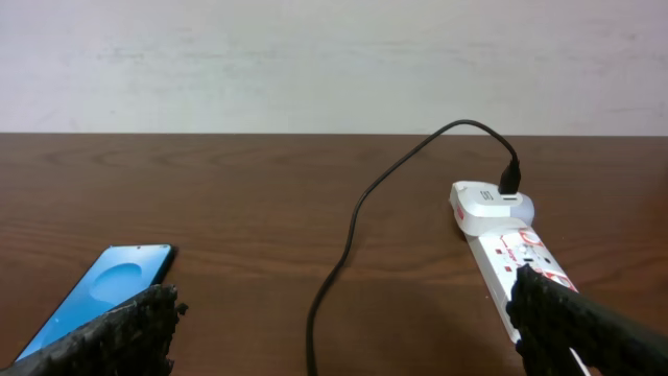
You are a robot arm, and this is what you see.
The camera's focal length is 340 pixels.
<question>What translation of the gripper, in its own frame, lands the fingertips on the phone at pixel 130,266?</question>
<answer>Left 19.7cm / down 13.7cm / forward 19.4cm.</answer>
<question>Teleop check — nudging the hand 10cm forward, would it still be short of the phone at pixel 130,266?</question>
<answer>Yes.</answer>
